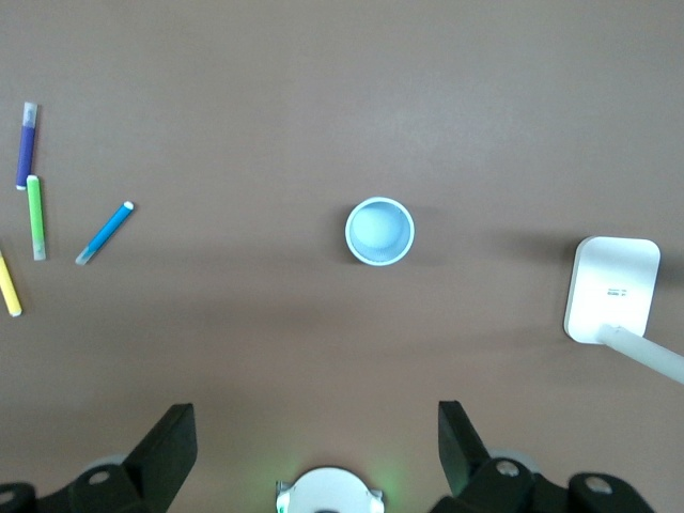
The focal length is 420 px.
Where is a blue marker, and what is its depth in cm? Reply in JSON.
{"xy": [25, 162], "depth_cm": 62.7}
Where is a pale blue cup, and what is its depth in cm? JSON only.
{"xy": [381, 230], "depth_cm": 63.3}
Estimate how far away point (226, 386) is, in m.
0.698
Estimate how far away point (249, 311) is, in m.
0.672
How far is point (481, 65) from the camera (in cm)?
59.1
